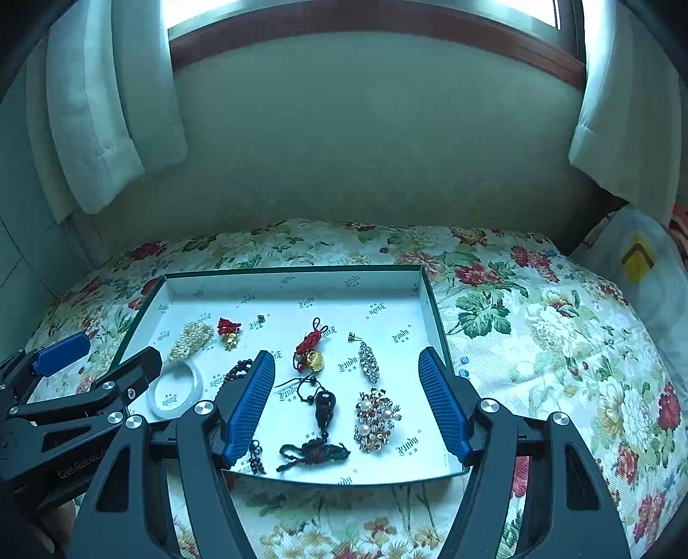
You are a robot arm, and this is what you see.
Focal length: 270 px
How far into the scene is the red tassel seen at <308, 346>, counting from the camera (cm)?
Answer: 23.4 cm
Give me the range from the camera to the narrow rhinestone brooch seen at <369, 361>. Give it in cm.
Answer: 22.5 cm
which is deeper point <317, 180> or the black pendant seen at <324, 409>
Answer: point <317, 180>
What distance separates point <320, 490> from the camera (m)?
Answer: 0.153 m
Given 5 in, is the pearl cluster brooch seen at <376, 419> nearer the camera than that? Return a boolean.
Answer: false
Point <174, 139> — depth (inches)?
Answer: 12.8 in
